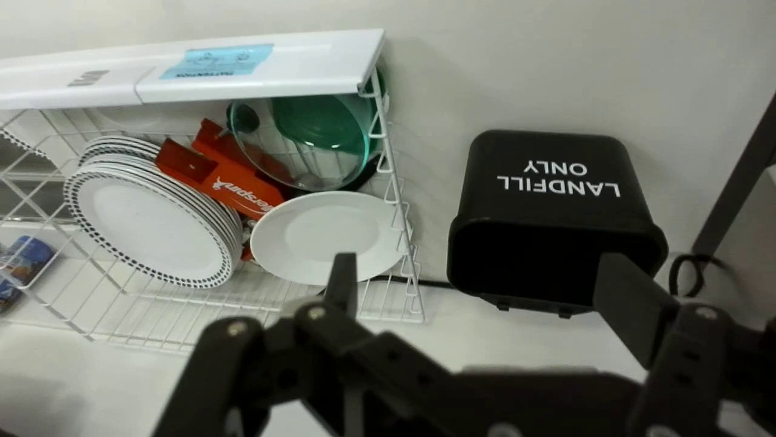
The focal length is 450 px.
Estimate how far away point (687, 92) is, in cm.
44.7
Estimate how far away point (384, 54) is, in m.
0.475
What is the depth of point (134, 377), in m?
0.717
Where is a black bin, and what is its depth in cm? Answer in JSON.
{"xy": [548, 152], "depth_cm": 46.9}
